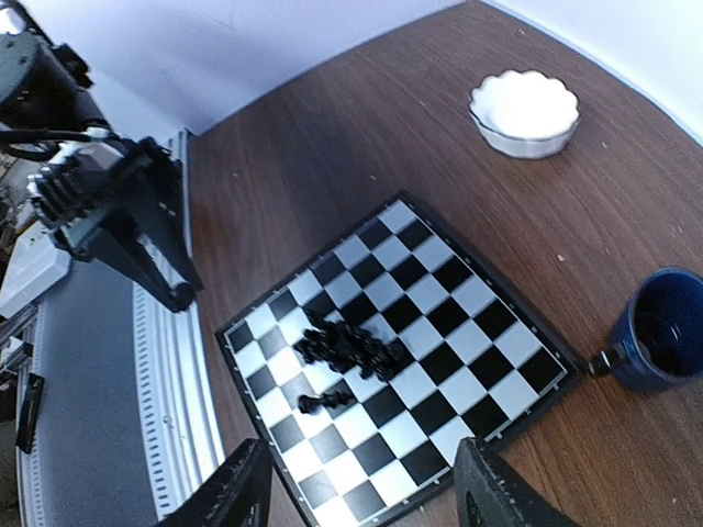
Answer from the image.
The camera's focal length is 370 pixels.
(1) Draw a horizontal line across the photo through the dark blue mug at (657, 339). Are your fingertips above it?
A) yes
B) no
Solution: B) no
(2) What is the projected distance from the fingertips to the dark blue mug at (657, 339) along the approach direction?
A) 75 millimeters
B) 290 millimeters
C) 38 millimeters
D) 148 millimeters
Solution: D) 148 millimeters
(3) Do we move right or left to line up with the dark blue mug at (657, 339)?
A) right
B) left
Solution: A) right
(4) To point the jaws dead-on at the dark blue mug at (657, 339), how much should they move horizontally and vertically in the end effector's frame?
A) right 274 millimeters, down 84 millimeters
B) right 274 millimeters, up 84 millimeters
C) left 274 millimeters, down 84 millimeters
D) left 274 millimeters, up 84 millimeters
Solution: A) right 274 millimeters, down 84 millimeters
